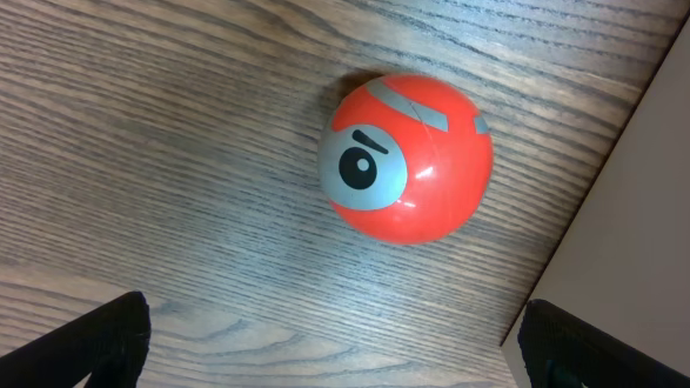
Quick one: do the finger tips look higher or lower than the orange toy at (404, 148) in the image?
Lower.
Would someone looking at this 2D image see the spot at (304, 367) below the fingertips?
Yes.
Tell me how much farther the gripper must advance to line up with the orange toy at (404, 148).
~2.9 cm.
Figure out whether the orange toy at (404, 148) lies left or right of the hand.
Right.
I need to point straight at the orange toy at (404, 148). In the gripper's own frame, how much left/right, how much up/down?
2.0 cm to the right, then 3.2 cm up.
